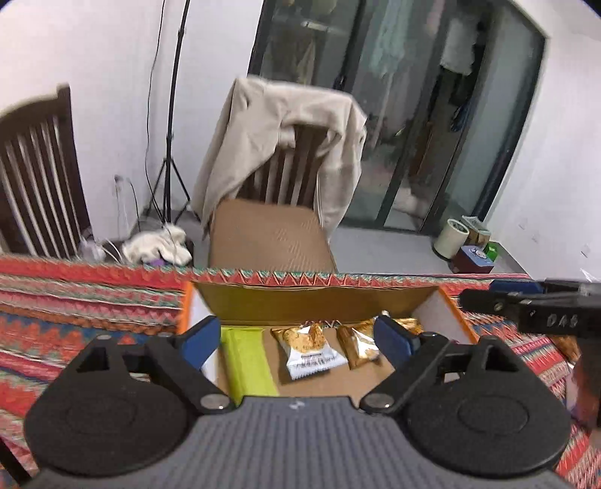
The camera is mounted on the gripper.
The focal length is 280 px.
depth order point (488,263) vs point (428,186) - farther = point (428,186)
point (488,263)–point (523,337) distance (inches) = 65
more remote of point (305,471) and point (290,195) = point (290,195)
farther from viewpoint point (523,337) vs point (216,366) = point (523,337)
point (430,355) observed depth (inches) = 3
